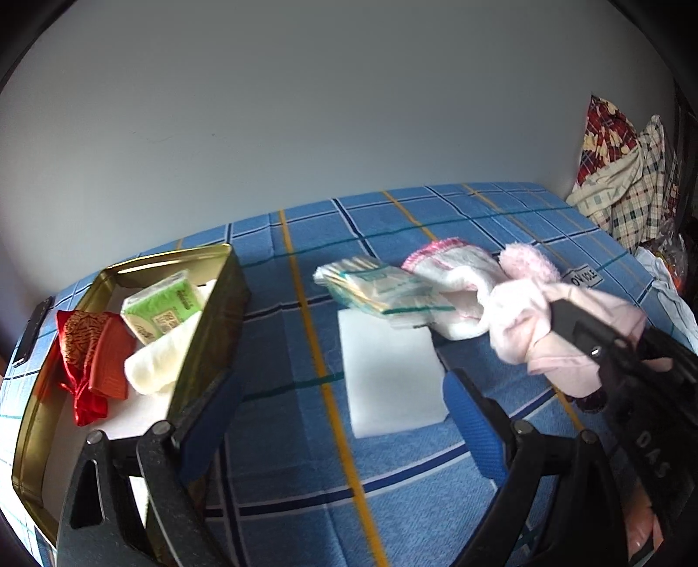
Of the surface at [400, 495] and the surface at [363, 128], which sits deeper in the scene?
The surface at [363, 128]

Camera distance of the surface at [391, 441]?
Roughly 0.139 m

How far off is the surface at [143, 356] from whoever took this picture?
Roughly 0.151 m

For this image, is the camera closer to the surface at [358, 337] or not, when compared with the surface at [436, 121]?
Yes

